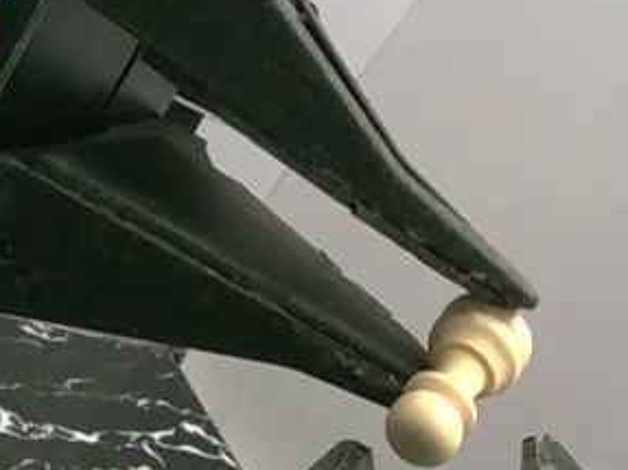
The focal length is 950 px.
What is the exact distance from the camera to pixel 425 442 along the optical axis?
5.04 inches

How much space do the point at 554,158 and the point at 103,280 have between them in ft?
1.797

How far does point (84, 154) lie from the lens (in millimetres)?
152

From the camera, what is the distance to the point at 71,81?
0.159m

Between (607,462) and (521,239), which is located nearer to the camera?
(607,462)

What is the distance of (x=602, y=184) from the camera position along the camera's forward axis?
0.622m

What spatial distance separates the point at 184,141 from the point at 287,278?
0.162ft

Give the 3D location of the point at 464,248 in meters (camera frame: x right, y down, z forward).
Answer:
(0.022, 0.002, 0.139)

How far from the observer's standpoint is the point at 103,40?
0.529 feet

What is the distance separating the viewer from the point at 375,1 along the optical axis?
762mm

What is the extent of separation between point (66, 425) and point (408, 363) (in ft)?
1.768

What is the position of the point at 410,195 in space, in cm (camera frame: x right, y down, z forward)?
(1.4, -0.6, 13.7)

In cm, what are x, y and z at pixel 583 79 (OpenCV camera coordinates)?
(18.8, -10.9, 65.7)

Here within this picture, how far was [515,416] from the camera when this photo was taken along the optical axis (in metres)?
0.616

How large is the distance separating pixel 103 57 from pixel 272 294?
0.049m

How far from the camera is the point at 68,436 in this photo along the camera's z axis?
637 millimetres

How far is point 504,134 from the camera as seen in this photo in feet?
2.256

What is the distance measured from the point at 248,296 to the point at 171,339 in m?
0.014

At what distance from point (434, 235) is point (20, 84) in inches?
2.45
